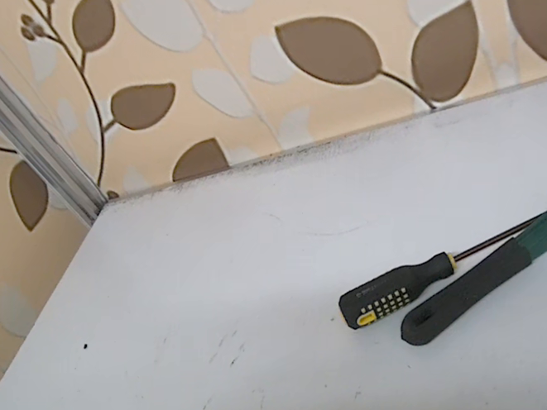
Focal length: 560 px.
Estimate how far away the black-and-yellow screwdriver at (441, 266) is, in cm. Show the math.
Actual span ≈ 16.3 cm
Edge pixels: (342, 316), (537, 218)
Apparent span = √((537 - 342)² + (316 - 218)²) = 218 px
Depth = focal length × actual span / apparent span = 560 × 16.3 / 218 = 41.9 cm
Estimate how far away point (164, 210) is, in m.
0.701
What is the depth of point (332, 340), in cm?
44.4
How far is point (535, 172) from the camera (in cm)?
46.6
